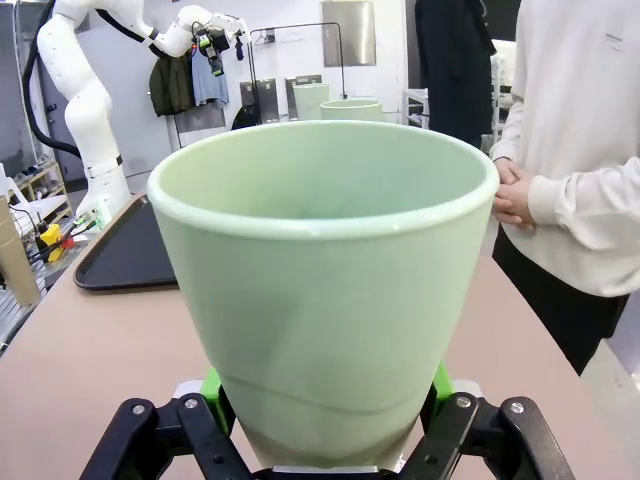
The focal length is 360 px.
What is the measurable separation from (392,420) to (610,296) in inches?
21.32

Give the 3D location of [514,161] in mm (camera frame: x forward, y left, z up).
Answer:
(566, -340, 158)

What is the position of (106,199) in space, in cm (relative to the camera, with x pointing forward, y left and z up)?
(85.1, 57.9, 13.9)

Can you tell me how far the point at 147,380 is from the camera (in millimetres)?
280

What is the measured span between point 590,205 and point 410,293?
47.9 cm

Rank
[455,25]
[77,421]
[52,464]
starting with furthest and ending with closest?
[455,25]
[77,421]
[52,464]

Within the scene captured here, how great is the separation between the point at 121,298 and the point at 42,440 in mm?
204

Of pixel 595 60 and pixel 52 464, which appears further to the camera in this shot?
pixel 595 60

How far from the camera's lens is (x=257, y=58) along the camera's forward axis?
12.234 feet

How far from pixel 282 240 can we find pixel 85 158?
99.8 centimetres

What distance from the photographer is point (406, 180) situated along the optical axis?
10.7 cm

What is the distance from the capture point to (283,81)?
153.55 inches

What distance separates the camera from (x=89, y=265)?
0.452m

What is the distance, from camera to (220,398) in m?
0.106

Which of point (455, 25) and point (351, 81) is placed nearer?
point (455, 25)

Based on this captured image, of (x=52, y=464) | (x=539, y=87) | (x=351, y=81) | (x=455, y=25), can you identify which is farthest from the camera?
(x=351, y=81)

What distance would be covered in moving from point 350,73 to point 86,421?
14.324ft

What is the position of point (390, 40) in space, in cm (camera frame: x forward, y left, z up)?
(379.6, -82.2, 252.8)

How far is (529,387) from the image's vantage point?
242mm

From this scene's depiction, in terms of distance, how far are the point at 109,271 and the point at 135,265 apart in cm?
4.2

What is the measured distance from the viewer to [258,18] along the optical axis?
11.565 feet

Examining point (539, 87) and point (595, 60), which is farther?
point (539, 87)

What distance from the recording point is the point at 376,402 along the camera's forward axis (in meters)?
0.080
